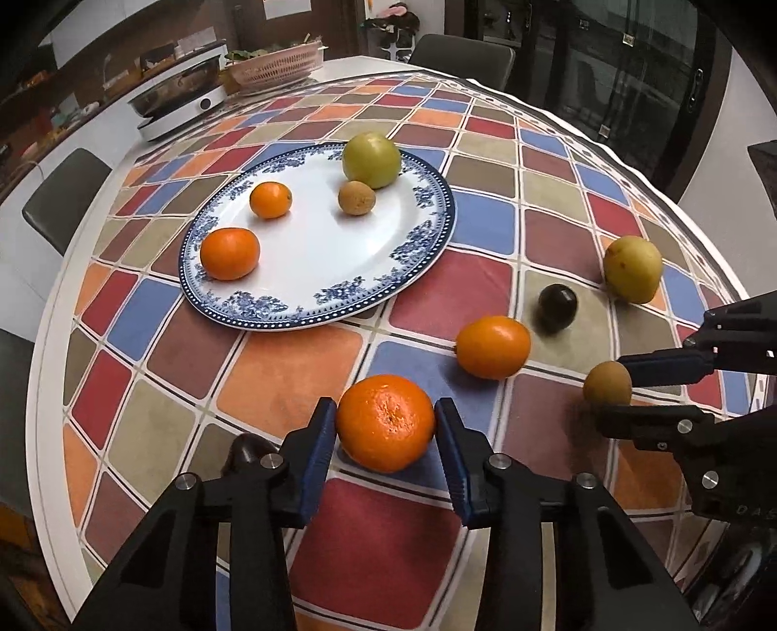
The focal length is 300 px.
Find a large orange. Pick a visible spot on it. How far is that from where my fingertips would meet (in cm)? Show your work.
Where the fingertips would meet: at (384, 407), depth ~ 13.1 cm
Large orange: at (385, 423), depth ~ 10.4 cm
Forward = object depth - fingertip depth = 10.4 - 13.1 = -2.7 cm
Right of the fingertips ~ 0.0 cm
Down from the fingertips ~ -0.1 cm
Total distance = sqrt(forward**2 + right**2 + down**2) = sqrt((-2.7)**2 + 0.0**2 + (-0.1)**2) = 2.7 cm
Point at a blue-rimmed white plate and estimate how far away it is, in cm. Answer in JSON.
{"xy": [330, 243], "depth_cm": 19.6}
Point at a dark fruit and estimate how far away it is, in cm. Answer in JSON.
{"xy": [248, 449], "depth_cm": 11.2}
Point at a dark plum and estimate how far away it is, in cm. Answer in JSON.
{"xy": [557, 307], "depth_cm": 14.5}
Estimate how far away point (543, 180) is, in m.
0.245
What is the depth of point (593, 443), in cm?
12.3
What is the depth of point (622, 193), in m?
0.248
